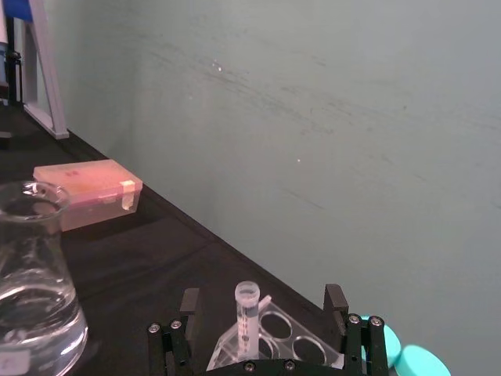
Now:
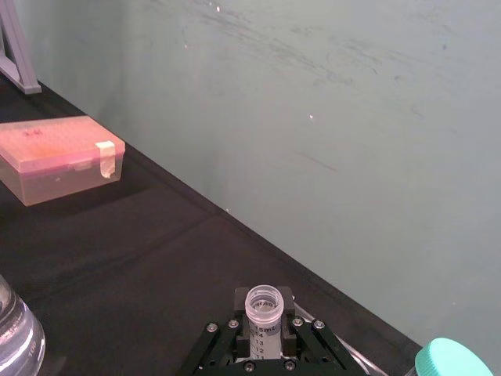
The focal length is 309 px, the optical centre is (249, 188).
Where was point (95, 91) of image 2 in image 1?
[105, 132]
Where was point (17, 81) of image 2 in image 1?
[50, 128]
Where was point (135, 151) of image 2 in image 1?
[146, 188]
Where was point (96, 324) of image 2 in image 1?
[121, 323]
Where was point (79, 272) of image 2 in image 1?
[106, 283]
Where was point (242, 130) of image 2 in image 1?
[238, 170]
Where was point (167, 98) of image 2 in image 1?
[171, 141]
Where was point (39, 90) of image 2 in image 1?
[67, 136]
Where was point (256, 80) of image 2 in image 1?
[251, 128]
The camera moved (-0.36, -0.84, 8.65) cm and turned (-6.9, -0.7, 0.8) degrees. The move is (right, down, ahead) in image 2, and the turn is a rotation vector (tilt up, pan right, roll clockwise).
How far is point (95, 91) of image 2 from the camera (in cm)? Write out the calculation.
Same point in image 1: (105, 132)
Lens distortion: small
Without the rotation = (105, 132) rotated by (6.9, 0.7, -0.8) degrees = (104, 95)
Parallax in x = 104 - 95 = 9 px, too small to triangulate
Depth by eye ≈ 109.2 cm
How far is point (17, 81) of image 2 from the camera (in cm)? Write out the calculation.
Same point in image 1: (50, 128)
Lens distortion: small
Without the rotation = (50, 128) rotated by (6.9, 0.7, -0.8) degrees = (48, 92)
Parallax in x = 48 - 17 = 31 px
Pixels from centre = 48 - 249 = -201 px
Depth = (focal length × move right - pixels from centre × move ahead) / parallax = (309 × (-0.36) - (-201) × 8.65) / 31 = (-111.24 - (-1738.65)) / 31 = 1627.41 / 31 = 52.5 cm
